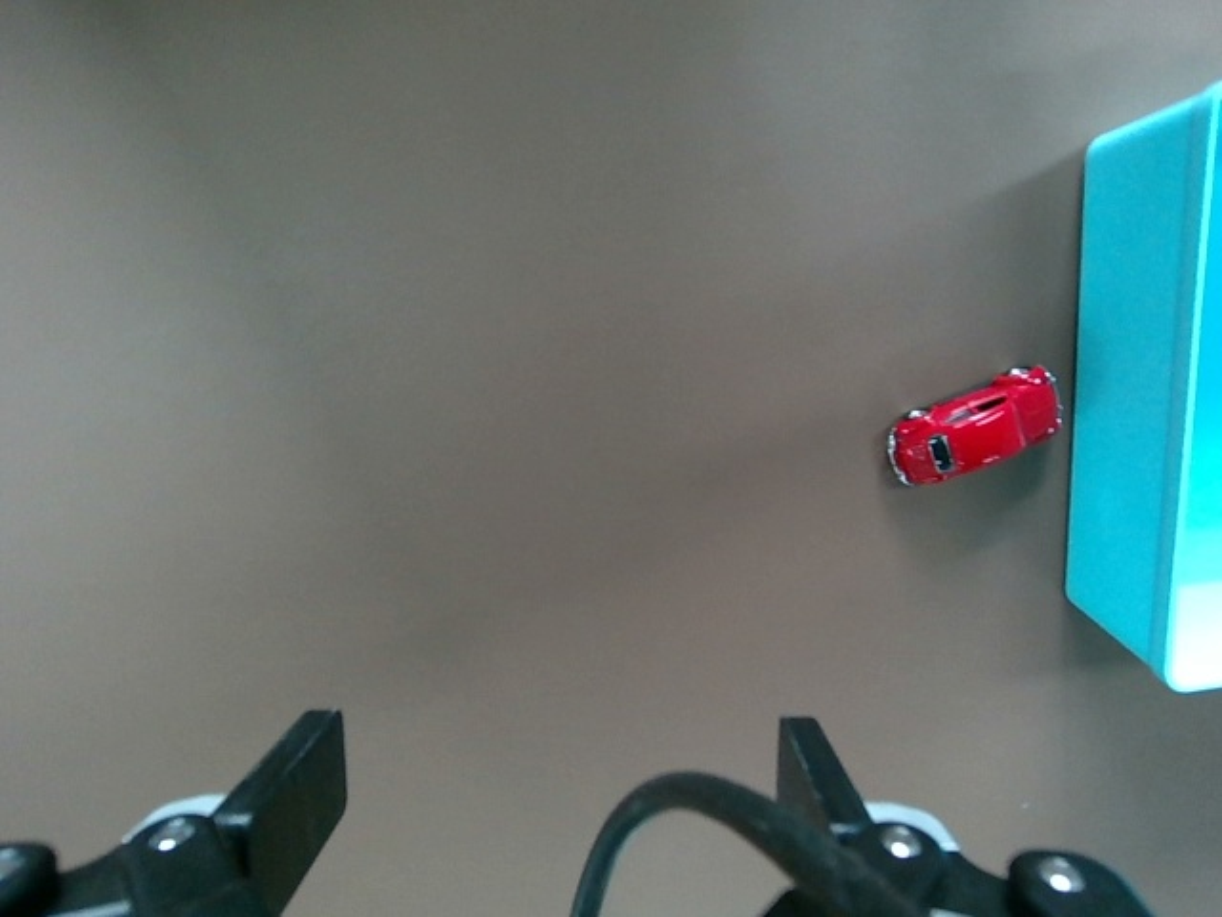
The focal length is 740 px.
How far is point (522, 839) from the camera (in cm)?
47.7
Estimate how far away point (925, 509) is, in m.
0.44
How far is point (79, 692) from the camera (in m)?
0.43
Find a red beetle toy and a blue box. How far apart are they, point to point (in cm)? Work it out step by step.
Red beetle toy: at (974, 425), depth ≈ 38.0 cm
Blue box: at (1146, 383), depth ≈ 35.4 cm
Gap in the image plane ≈ 7.4 cm
Depth gap = 38.0 - 35.4 = 2.6 cm
Straight-line distance = √(gap in the image plane² + depth gap²) = √(7.4² + 2.6²) = 7.8 cm
